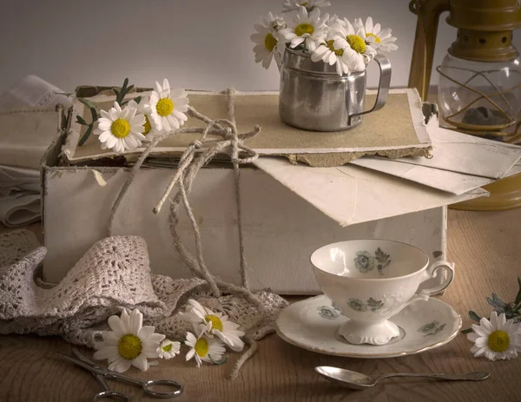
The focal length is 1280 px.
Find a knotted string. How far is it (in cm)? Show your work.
Location: (186, 182)
Endpoints: (191, 107), (230, 378)
Span in the image = √((230 - 191)² + (378 - 107)²) = 274 px
Real span ≈ 21.7 cm
Depth = focal length × real span / span in the image = 1280 × 21.7 / 274 = 101.4 cm
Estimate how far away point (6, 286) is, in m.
0.960
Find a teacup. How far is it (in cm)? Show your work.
Location: (375, 283)
Endpoints: (321, 286), (453, 276)
Span in the image = √((453 - 321)² + (286 - 276)²) = 132 px
Real span ≈ 9.7 cm
Depth = focal length × real span / span in the image = 1280 × 9.7 / 132 = 94.1 cm
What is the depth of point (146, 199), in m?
1.024
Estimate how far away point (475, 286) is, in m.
1.054
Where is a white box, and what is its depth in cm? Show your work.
Location: (216, 218)
Endpoints: (46, 207), (442, 242)
Span in the image = √((442 - 46)² + (242 - 207)²) = 398 px
Real span ≈ 31.8 cm
Depth = focal length × real span / span in the image = 1280 × 31.8 / 398 = 102.3 cm
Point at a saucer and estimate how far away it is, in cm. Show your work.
Location: (327, 320)
Endpoints: (275, 326), (458, 329)
Span in the image = √((458 - 275)² + (329 - 326)²) = 183 px
Real span ≈ 13.5 cm
Depth = focal length × real span / span in the image = 1280 × 13.5 / 183 = 94.4 cm
